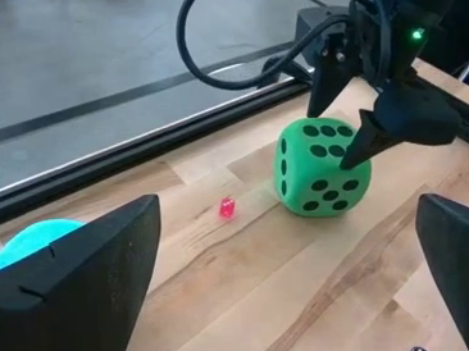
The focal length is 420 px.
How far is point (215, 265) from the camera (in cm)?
37.6
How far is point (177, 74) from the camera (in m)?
2.138
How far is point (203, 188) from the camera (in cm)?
44.5
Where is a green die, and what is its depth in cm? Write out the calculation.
Location: (320, 190)
Endpoints: (322, 118), (322, 215)
Size in the image = 215 - 118 = 97 px
True size ≈ 10.2 cm
Distance = focal length × true size / size in the image = 420 × 10.2 / 97 = 44.2 cm
